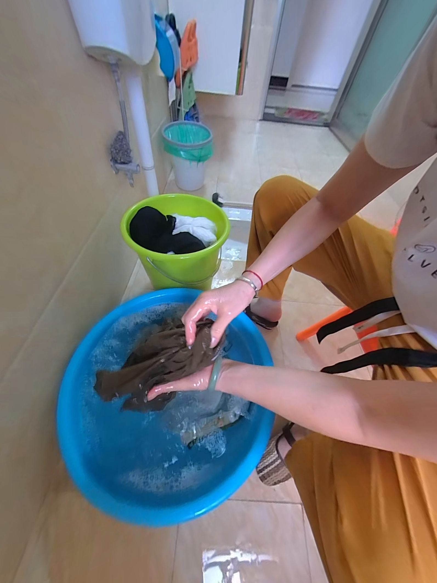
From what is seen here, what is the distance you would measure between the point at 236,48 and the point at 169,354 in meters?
1.825

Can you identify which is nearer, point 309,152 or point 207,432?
point 207,432

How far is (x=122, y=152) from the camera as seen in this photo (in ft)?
2.037

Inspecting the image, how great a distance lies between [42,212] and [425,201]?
0.640 meters

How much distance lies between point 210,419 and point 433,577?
1.286 feet

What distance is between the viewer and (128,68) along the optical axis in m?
0.516

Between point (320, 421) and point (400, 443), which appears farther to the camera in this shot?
point (320, 421)

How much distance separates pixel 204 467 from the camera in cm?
43.4

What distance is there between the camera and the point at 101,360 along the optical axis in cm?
51.8

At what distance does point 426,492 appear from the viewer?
201 millimetres

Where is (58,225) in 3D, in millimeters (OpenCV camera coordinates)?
(-375, -156, 470)

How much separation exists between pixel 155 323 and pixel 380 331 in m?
0.536

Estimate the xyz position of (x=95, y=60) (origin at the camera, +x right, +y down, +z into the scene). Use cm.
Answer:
(-27.7, -52.1, 45.2)

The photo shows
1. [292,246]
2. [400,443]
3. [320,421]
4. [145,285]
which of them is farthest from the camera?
[145,285]

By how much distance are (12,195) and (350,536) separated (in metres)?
0.664

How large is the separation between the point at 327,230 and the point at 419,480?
338 millimetres

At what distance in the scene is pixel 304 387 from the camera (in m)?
0.279

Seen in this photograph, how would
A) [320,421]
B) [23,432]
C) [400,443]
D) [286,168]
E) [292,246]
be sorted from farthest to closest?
[286,168] > [23,432] > [292,246] > [320,421] > [400,443]

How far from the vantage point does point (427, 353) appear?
0.982 ft

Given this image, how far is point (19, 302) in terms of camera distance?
0.381 m

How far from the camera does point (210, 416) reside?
49.4cm

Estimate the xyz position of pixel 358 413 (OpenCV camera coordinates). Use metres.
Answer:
(0.159, 0.138, 0.228)

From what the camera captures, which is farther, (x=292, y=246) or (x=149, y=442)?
(x=149, y=442)
